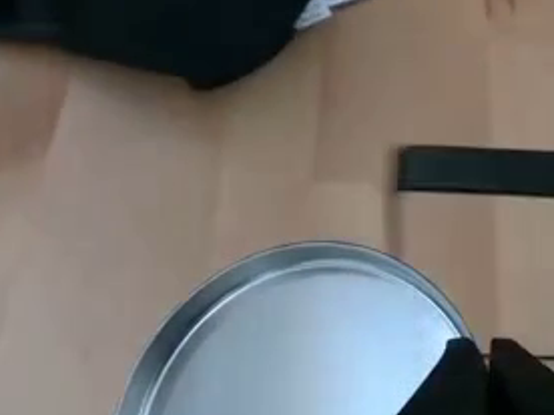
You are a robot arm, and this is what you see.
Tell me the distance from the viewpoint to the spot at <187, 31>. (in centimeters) approx. 36.0 cm
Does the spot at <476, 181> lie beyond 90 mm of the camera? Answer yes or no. yes
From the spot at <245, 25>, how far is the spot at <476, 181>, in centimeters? approx. 25.0 cm
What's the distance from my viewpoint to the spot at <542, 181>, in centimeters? approx. 12.4 cm
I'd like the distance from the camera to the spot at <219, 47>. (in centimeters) approx. 34.8 cm
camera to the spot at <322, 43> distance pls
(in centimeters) approx. 38.5 cm
